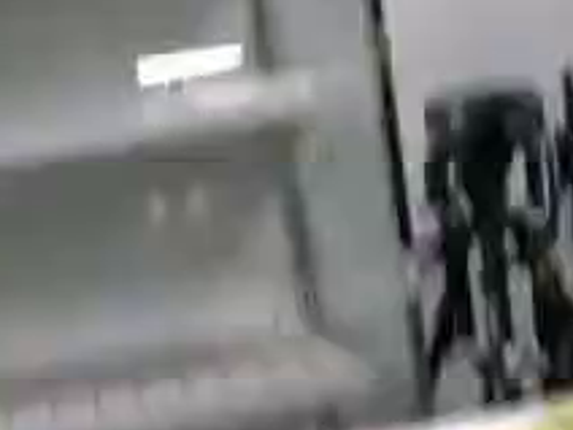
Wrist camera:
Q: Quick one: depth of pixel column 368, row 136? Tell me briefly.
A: I'd estimate 109.5 centimeters.
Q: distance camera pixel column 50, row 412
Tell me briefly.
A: The camera is 110.4 centimeters from pixel column 50, row 412.
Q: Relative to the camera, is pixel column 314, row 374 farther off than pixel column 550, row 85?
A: No.
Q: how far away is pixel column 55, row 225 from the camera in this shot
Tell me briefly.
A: 139.7 centimeters.
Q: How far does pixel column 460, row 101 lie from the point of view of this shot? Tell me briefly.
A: 134.8 centimeters from the camera.
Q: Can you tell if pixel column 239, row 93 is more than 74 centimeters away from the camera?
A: Yes.
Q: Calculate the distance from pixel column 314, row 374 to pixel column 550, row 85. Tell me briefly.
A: I get 100.6 centimeters.
